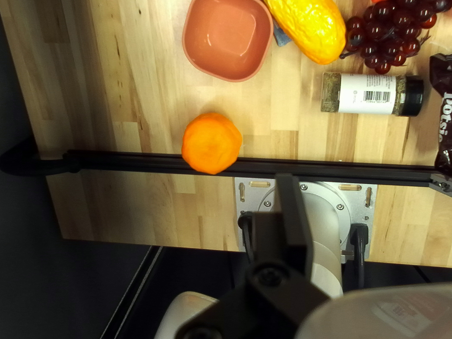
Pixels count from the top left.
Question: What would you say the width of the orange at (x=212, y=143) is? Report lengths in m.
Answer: 0.070m

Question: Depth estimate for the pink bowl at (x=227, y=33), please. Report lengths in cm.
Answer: 49.6cm

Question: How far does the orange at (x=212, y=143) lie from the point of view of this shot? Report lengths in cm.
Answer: 52.0cm

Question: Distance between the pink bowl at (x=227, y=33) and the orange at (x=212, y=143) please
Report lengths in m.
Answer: 0.124m

